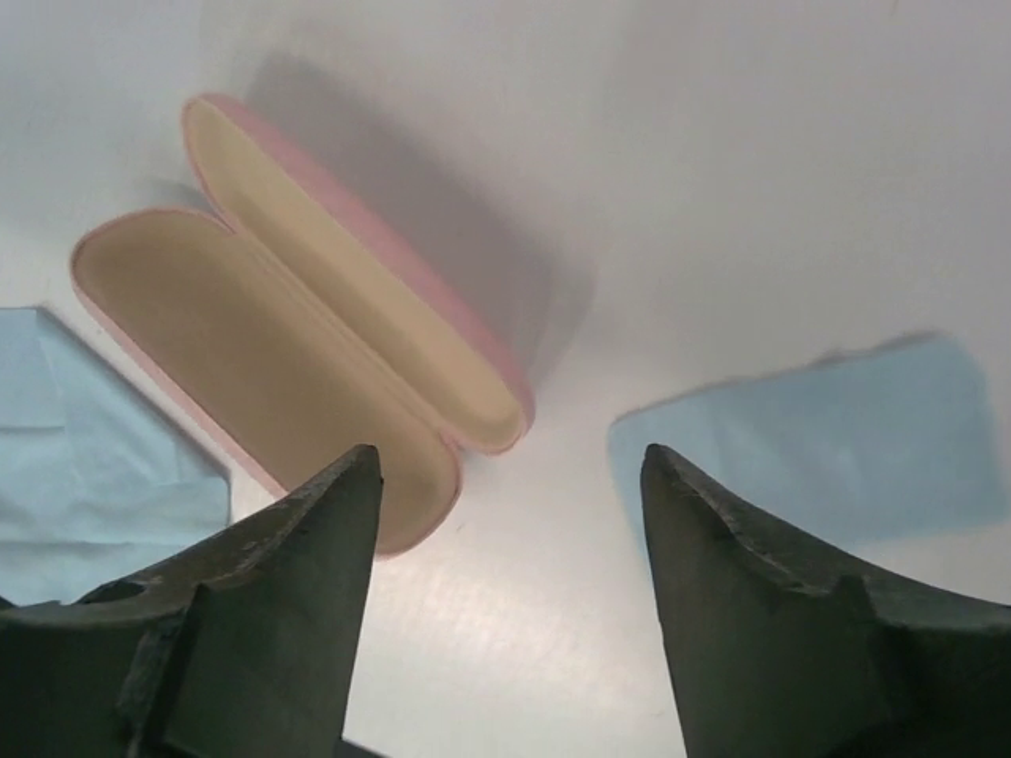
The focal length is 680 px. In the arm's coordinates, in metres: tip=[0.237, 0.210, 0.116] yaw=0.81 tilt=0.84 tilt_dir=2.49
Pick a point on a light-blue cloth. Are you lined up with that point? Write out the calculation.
Light-blue cloth: pixel (73, 490)
Going straight down, the gripper lands at: (545, 407)
Gap right in the picture ~ -0.197 m
Gap up in the picture ~ -0.037 m
Picture right, in the arm's axes = (cos(yaw), sin(yaw)) = (cos(0.81), sin(0.81)) = (0.689, 0.724)
Picture up, in the arm's axes = (-sin(yaw), cos(yaw)) = (-0.724, 0.689)
Move = gap right * picture right + gap up * picture up = -0.197 * (0.689, 0.724) + (-0.037) * (-0.724, 0.689) = (-0.109, -0.168) m
New position = tip + move = (0.237, 0.210) + (-0.109, -0.168) = (0.128, 0.042) m
Distance to move = sqrt((-0.109)**2 + (-0.168)**2) = 0.200 m
Lined up (within 0.02 m)? 0.200 >= 0.02, so no
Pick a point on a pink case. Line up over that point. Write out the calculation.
Pink case: pixel (274, 307)
Going straight down, the gripper lands at: (545, 407)
Gap right in the picture ~ -0.104 m
Gap up in the picture ~ 0.039 m
Picture right, in the arm's axes = (cos(yaw), sin(yaw)) = (cos(0.81), sin(0.81)) = (0.689, 0.724)
Picture up, in the arm's axes = (-sin(yaw), cos(yaw)) = (-0.724, 0.689)
Move = gap right * picture right + gap up * picture up = -0.104 * (0.689, 0.724) + 0.039 * (-0.724, 0.689) = (-0.100, -0.048) m
New position = tip + move = (0.237, 0.210) + (-0.100, -0.048) = (0.137, 0.162) m
Distance to move = sqrt((-0.100)**2 + (-0.048)**2) = 0.111 m
Lined up to begin with (within 0.02 m)? 0.111 >= 0.02, so no
